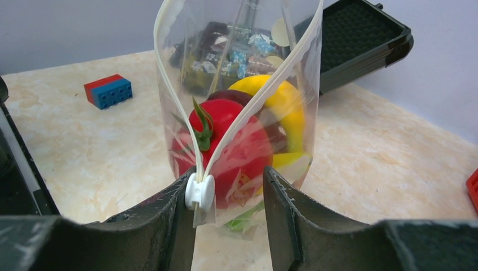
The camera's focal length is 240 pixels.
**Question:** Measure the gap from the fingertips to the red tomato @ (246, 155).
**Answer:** 0.5 in

